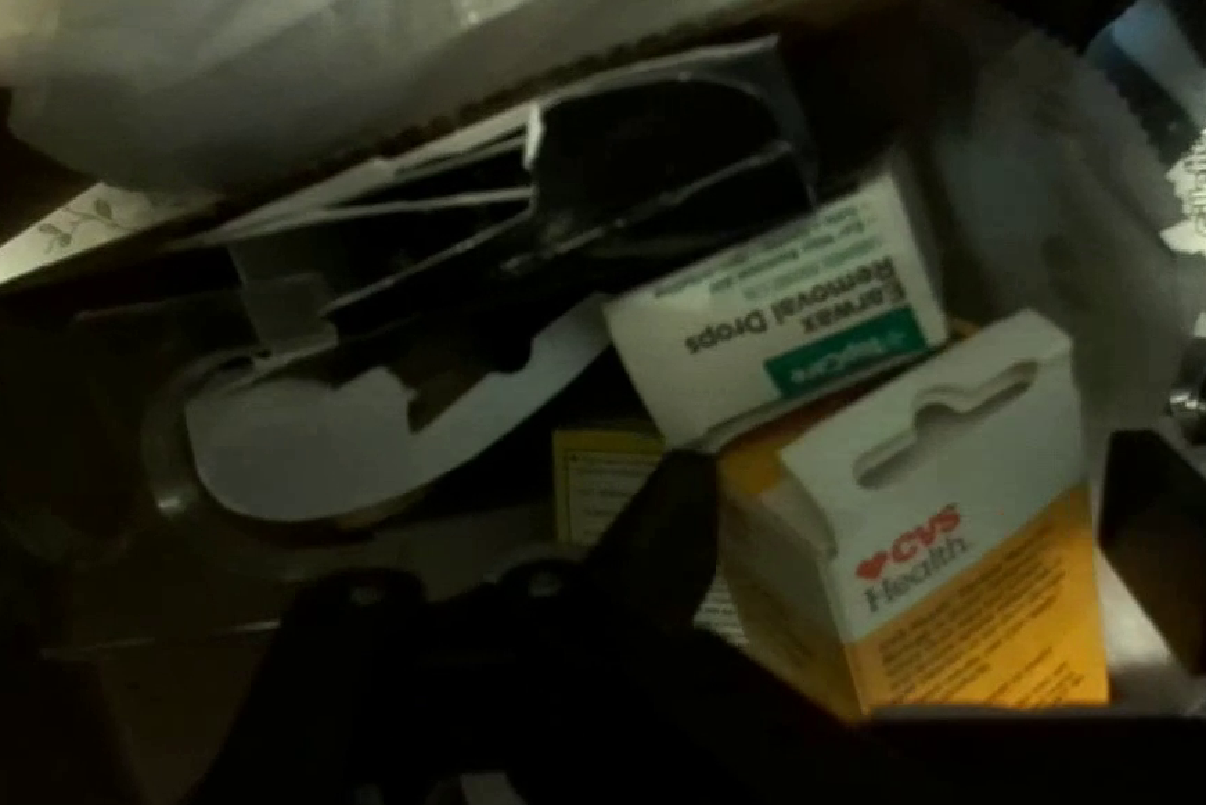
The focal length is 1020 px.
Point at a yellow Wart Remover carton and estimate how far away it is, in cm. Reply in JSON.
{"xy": [910, 547], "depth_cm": 13.3}
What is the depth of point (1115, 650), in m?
0.182
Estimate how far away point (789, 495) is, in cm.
13.2
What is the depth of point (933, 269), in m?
0.148
